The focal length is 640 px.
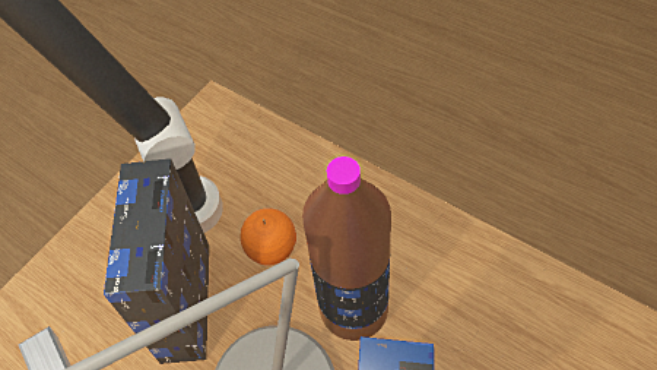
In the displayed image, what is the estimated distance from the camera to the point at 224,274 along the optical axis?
872 millimetres

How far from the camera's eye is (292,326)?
2.720 ft

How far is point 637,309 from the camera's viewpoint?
82.0 centimetres

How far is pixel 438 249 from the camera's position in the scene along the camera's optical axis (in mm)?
875

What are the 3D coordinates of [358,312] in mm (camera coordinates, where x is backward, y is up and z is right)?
(-740, -141, 32)

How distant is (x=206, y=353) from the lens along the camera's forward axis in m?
0.815

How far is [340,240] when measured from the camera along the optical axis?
0.612m

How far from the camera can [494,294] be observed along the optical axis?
0.839 meters

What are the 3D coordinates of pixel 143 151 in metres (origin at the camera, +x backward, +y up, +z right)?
(-0.737, 0.039, -0.217)

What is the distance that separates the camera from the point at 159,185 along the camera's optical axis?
696mm

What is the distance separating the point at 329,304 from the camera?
744mm

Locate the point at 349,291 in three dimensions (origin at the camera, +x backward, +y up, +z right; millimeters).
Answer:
(-692, -111, 21)
